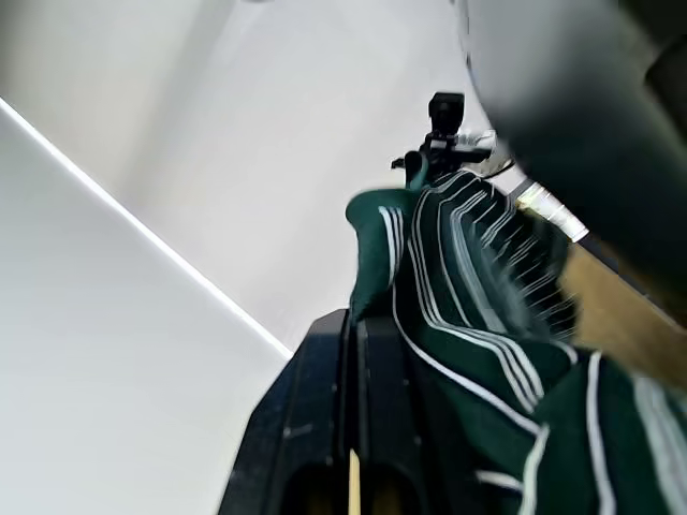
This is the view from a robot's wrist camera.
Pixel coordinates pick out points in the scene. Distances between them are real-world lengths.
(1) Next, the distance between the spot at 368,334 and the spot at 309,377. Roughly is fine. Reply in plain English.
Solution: Measured in 3D, the distance from the spot at 368,334 to the spot at 309,377 is 2 cm.
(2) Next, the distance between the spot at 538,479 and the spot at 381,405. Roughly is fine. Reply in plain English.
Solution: Measured in 3D, the distance from the spot at 538,479 to the spot at 381,405 is 4 cm.
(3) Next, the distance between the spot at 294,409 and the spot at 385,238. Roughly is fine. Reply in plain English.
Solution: Measured in 3D, the distance from the spot at 294,409 to the spot at 385,238 is 6 cm.
